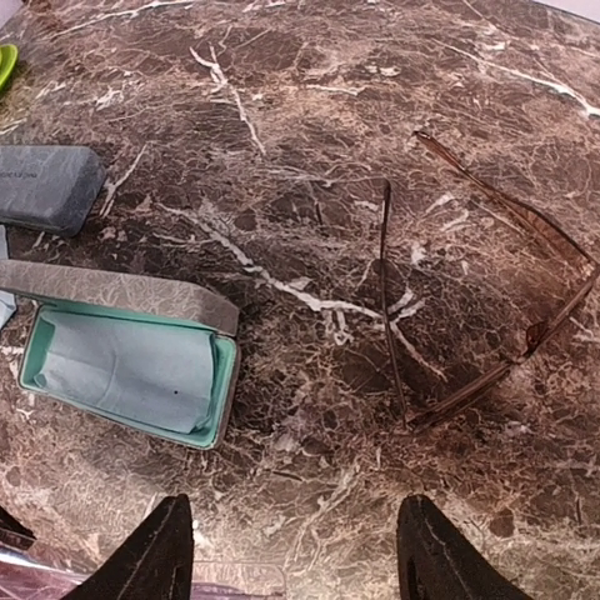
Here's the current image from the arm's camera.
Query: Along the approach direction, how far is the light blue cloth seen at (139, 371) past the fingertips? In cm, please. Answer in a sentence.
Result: The remaining forward travel before the fingers are even with the light blue cloth seen at (139, 371) is 15.1 centimeters.
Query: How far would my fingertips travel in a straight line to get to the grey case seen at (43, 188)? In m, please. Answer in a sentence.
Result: Distance from the claw tips to the grey case seen at (43, 188) is estimated at 0.310 meters.
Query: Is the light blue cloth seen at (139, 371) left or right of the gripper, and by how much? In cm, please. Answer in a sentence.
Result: To line the gripper up with the light blue cloth seen at (139, 371), it needs to move 9.8 centimeters left.
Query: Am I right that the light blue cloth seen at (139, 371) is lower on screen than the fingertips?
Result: No.
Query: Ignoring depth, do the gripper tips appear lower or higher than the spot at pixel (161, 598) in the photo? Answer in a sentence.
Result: In the photo, the gripper tips appear higher than the spot at pixel (161, 598).
